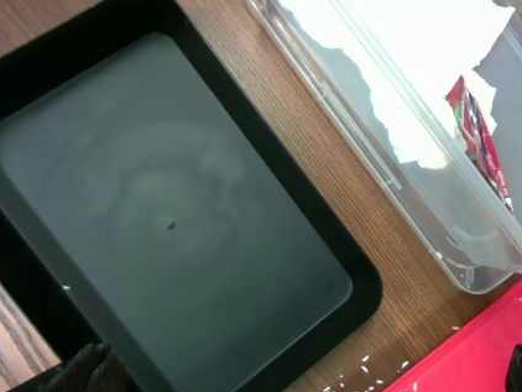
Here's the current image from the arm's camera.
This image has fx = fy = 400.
To slip past the black tray at pixel (x=126, y=196) without contact, should the gripper travel along the right or left part of the frame? -> right
If the gripper and the red wrapper were listed in the camera's left-to-right order, would the red wrapper come first? -> no
